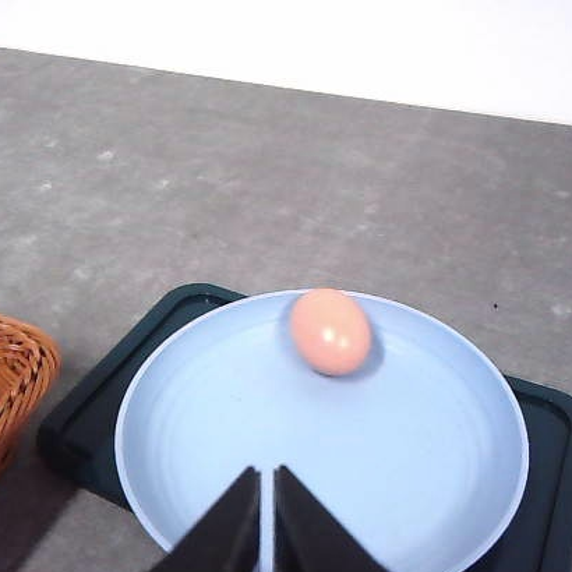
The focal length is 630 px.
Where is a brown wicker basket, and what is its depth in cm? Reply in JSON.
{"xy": [3, 356], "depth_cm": 32.6}
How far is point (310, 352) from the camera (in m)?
0.35
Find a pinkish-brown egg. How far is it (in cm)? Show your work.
Pixel: (328, 324)
Edge pixels: (330, 289), (330, 374)
Span in the image = 374 - 289 = 85 px
True span ≈ 4.9 cm
Depth = focal length × true span / span in the image = 630 × 4.9 / 85 = 36.3 cm
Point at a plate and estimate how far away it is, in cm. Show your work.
Pixel: (409, 445)
Edge pixels: (117, 459), (524, 428)
Span in the image = √((524 - 117)² + (459 - 428)²) = 408 px
True span ≈ 19.3 cm
Depth = focal length × true span / span in the image = 630 × 19.3 / 408 = 29.8 cm
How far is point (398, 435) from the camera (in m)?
0.33
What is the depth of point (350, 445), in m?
0.33
